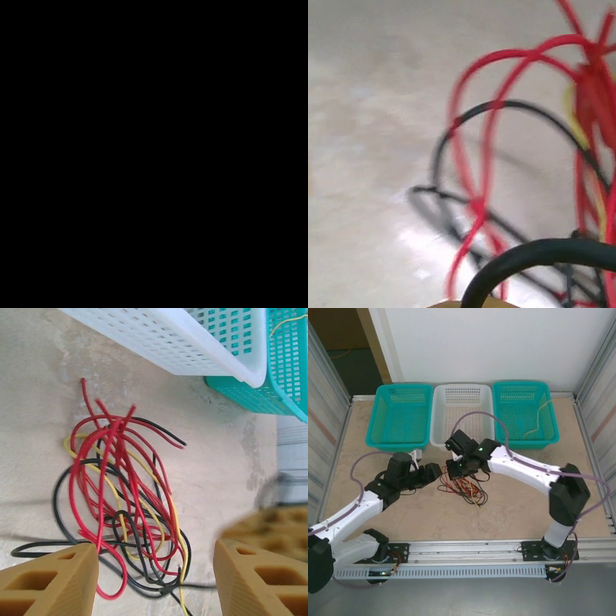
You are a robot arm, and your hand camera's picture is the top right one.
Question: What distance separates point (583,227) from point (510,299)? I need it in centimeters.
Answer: ~6 cm

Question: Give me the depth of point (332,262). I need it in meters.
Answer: ~0.26 m

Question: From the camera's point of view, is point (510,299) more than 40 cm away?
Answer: no

